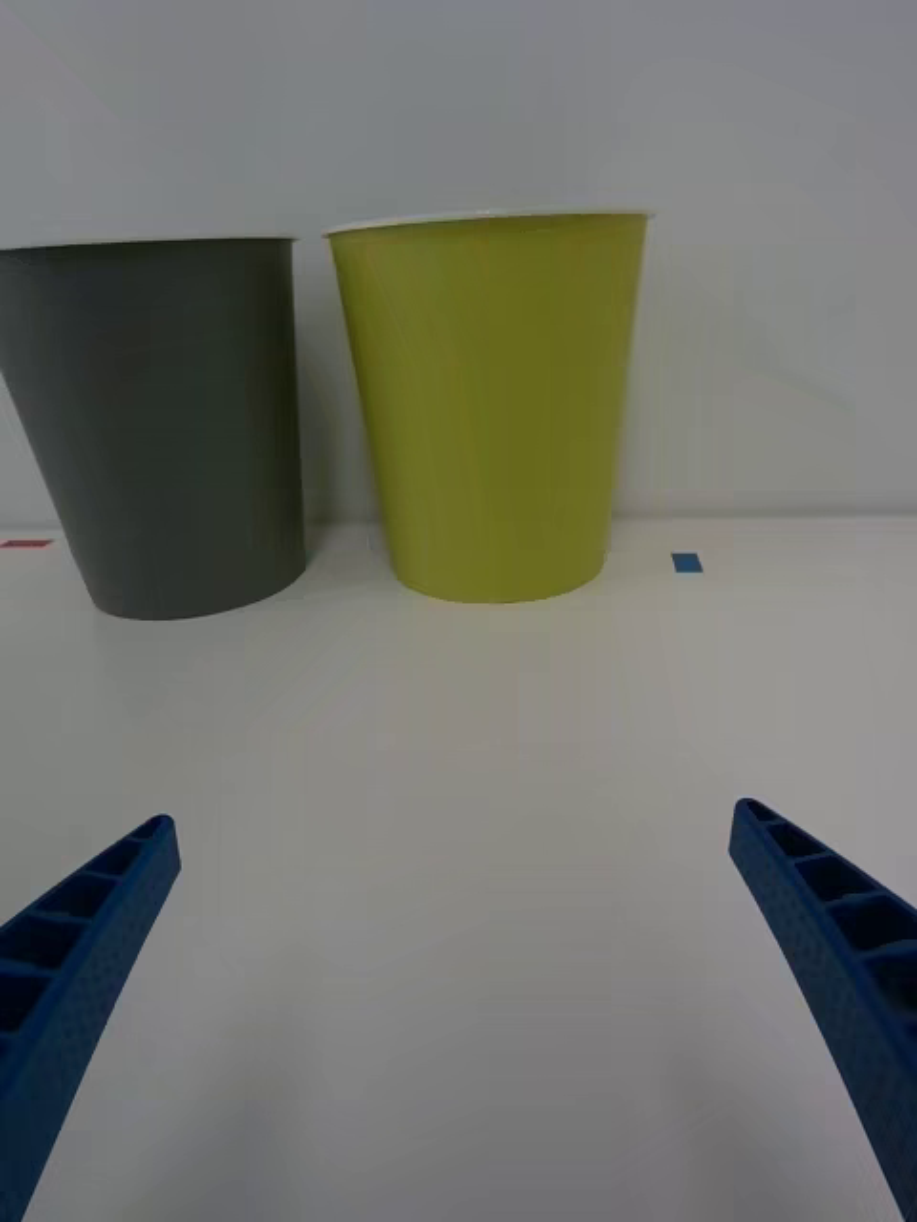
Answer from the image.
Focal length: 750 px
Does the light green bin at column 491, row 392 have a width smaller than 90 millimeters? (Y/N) N
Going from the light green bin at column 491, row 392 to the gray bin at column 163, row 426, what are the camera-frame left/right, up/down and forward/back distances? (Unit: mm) 192 millimeters to the left, 18 millimeters down, 5 millimeters forward
